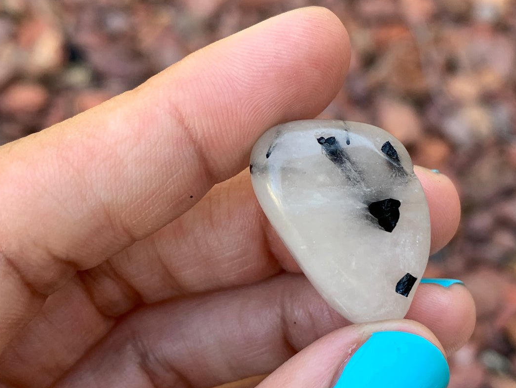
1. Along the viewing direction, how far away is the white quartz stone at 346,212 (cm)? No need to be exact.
13 centimetres.
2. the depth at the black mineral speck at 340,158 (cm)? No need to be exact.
13 centimetres.
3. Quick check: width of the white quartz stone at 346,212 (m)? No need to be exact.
0.02 metres.
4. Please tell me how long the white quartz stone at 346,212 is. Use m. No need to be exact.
0.03 metres.
